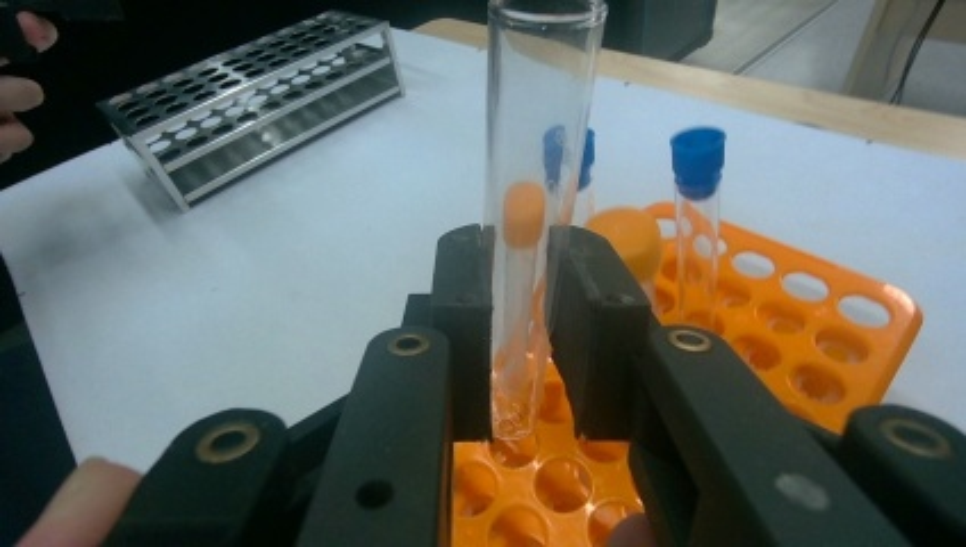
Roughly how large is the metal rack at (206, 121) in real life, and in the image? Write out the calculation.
Real size ≈ 24.1 cm
Opposite edges: (139, 158), (392, 55)
Size in pixels = √((392 − 139)² + (158 − 55)²) = 273 px
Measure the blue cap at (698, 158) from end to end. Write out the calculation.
Real size ≈ 2.2 cm
Opposite edges: (698, 128), (698, 199)
Size in pixels = 199 − 128 = 71 px
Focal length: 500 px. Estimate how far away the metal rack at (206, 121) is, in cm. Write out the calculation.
Distance from the camera = focal length × real size / size in pixels = 500 × 24.1 / 273 = 44.1 cm
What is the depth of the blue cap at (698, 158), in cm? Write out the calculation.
Distance from the camera = focal length × real size / size in pixels = 500 × 2.2 / 71 = 15.5 cm
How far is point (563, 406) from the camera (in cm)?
18.9
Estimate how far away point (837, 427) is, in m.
0.165
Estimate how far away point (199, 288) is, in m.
0.342
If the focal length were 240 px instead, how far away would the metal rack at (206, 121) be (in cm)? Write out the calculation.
Distance from the camera = focal length × real size / size in pixels = 240 × 24.1 / 273 = 21.2 cm
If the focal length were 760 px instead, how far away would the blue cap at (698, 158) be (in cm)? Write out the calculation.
Distance from the camera = focal length × real size / size in pixels = 760 × 2.2 / 71 = 23.5 cm
